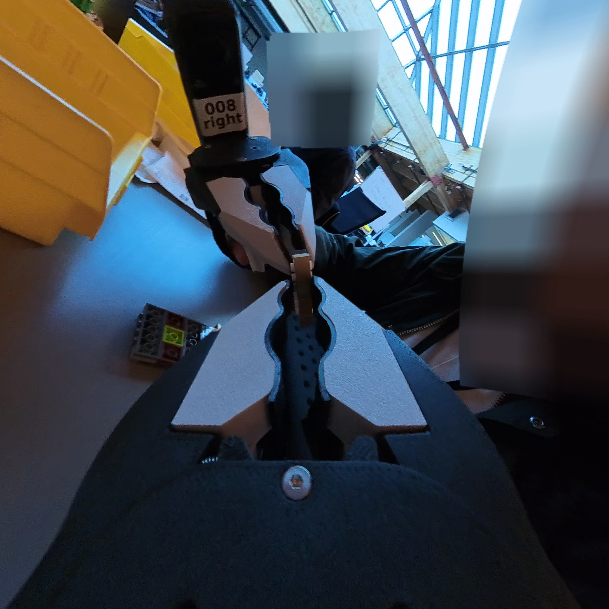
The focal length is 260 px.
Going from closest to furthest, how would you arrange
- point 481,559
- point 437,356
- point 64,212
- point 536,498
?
point 481,559 → point 64,212 → point 536,498 → point 437,356

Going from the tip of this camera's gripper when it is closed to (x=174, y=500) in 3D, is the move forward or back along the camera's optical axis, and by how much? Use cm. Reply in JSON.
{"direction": "back", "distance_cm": 10.5}

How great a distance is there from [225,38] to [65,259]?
0.187 meters

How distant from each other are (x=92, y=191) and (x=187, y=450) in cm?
17.6

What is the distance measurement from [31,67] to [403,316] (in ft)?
1.673

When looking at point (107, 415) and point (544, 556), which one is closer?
point (544, 556)

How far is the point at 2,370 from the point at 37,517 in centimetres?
7.0

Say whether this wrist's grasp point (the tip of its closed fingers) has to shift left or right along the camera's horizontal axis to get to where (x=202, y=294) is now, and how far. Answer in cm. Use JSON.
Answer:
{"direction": "left", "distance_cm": 11.0}

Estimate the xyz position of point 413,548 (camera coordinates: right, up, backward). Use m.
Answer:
(0.018, -0.040, -0.042)

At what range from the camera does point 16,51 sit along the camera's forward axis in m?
0.233

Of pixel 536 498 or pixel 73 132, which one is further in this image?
pixel 536 498

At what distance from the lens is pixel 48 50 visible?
23.8cm

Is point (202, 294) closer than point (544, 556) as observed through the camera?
No

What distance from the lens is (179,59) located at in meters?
0.168

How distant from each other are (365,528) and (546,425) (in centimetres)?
30.1

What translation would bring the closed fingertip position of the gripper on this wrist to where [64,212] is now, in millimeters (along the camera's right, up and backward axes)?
(-154, 44, -11)

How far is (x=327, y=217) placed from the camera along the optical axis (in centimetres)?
129.9

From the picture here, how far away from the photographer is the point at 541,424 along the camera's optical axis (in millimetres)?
240

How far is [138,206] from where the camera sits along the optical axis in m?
0.289

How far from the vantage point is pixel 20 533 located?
10.1 cm

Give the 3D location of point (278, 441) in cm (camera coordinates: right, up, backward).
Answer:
(-2.3, -12.0, -22.5)

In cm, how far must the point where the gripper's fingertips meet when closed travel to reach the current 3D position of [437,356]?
28.5

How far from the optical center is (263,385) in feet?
0.244

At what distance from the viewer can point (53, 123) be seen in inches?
5.13

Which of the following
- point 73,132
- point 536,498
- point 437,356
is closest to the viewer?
point 73,132

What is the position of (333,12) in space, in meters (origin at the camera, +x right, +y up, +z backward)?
(0.564, 5.611, -4.915)

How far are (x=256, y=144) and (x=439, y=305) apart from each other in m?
0.329
